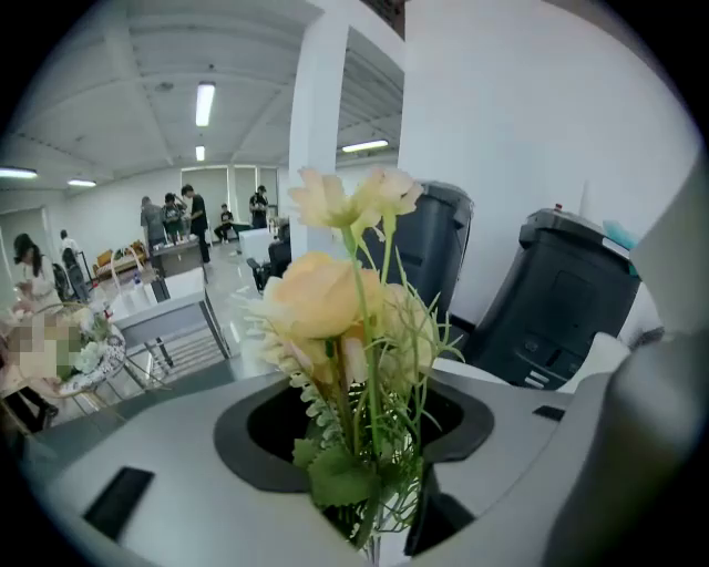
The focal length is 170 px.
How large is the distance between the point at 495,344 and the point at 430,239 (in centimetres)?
57.4

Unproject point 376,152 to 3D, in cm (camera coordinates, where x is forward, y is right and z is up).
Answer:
(387.6, 58.7, 362.9)

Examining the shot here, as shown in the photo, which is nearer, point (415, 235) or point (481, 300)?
point (415, 235)

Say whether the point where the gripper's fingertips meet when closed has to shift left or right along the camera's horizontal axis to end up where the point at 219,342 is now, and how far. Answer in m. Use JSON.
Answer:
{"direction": "left", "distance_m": 0.872}

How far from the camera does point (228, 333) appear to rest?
1516mm

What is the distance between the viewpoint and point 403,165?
1369 millimetres

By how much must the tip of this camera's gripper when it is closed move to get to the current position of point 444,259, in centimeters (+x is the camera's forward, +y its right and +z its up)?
(63.0, 42.3, 17.1)

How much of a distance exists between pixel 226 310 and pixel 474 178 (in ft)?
9.812

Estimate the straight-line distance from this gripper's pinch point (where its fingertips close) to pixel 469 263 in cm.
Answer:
152.1

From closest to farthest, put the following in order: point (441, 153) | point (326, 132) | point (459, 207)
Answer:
point (459, 207), point (326, 132), point (441, 153)

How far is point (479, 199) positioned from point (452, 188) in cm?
77.7

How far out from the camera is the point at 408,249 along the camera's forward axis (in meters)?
0.744

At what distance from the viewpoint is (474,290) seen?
1.279 meters

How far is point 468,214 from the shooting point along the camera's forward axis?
684 mm

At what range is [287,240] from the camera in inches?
48.85

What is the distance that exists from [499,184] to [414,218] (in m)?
0.985

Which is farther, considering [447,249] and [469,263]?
[469,263]

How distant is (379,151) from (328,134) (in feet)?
13.458

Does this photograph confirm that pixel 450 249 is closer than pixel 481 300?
Yes

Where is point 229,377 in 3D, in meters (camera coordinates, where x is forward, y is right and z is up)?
(0.839, -0.795, -0.594)

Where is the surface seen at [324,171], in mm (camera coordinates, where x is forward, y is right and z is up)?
(897, -186, 690)

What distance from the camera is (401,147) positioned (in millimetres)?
1312

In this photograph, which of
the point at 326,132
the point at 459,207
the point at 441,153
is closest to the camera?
the point at 459,207

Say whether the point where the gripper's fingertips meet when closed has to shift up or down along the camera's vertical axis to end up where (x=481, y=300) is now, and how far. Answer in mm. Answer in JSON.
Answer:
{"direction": "down", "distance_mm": 92}

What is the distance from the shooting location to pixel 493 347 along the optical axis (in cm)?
61.9

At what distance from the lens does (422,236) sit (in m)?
0.686

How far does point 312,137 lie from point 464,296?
1668mm
